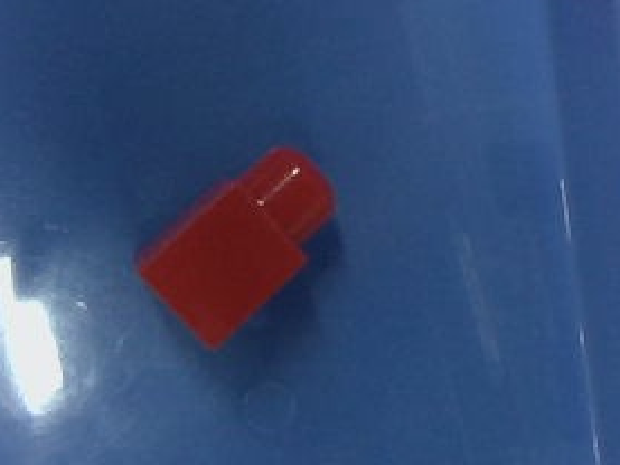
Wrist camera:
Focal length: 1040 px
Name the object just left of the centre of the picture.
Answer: A block with a rounded peg
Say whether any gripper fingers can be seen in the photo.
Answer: No gripper fingers can be seen in the photo.
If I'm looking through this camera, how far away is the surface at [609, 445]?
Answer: 0.329 m
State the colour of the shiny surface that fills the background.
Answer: Blue
